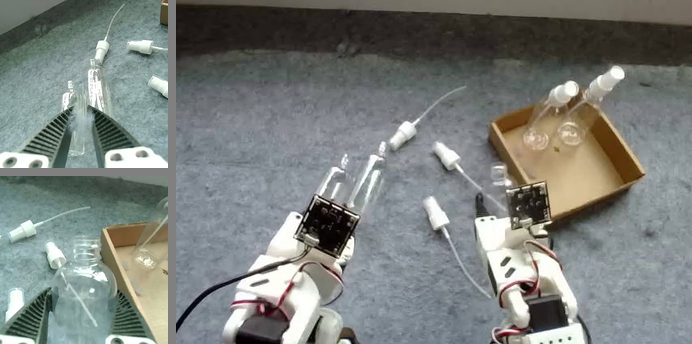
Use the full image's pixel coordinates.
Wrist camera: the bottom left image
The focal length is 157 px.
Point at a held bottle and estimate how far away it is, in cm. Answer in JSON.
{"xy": [82, 277], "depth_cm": 10.7}
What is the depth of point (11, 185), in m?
0.352
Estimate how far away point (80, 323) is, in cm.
10.7
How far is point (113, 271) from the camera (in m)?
0.197
